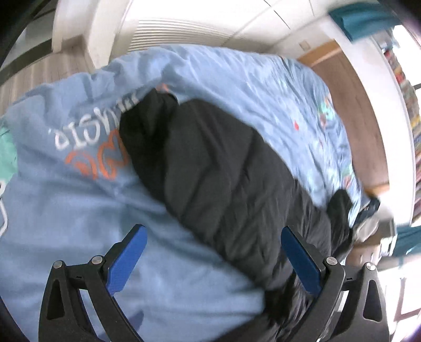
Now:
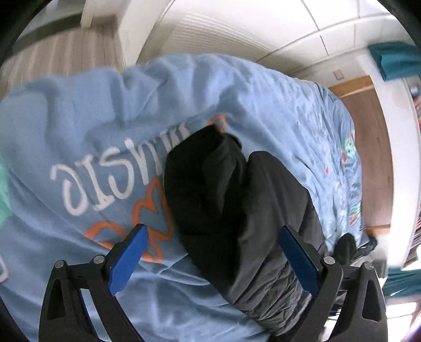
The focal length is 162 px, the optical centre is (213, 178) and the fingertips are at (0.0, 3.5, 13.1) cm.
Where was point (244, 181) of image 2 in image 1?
[170, 114]
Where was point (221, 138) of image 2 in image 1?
[153, 93]
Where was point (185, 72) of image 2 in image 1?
[131, 62]
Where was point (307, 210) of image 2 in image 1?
[253, 142]
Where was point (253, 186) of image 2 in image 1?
[177, 115]
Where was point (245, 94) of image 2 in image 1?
[182, 66]
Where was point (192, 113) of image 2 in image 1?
[138, 86]
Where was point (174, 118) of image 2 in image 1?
[126, 91]
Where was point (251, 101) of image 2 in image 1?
[188, 71]
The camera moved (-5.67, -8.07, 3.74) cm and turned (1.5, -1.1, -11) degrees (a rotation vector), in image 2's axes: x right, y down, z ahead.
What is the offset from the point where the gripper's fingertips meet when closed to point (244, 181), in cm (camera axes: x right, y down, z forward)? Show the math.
Same point in image 1: (170, 114)
Lens distortion: too large to triangulate
Depth by eye ≈ 14.4 cm
Right of the camera = (x - centre x) × depth / focal length = (244 - 213) × 14.4 / 162 = 2.8 cm
Down from the camera = (y - centre y) × depth / focal length = (181 - 178) × 14.4 / 162 = 0.3 cm
Offset = (right, down, depth) - fingertips = (2.8, 0.3, 14.4) - (0.0, 3.5, 13.1) = (2.8, -3.2, 1.3) cm
Would the fingertips close on that exact spot? no
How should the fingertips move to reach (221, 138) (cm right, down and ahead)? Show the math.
Same point in image 1: (153, 93)
Lens distortion: too large to triangulate
Depth by eye ≈ 14.5 cm
Right of the camera = (x - centre x) × depth / focal length = (221 - 213) × 14.5 / 162 = 0.7 cm
Down from the camera = (y - centre y) × depth / focal length = (138 - 178) × 14.5 / 162 = -3.6 cm
Offset = (right, down, depth) - fingertips = (0.7, -3.6, 14.5) - (0.0, 3.5, 13.1) = (0.7, -7.1, 1.4) cm
Would the fingertips close on that exact spot? no
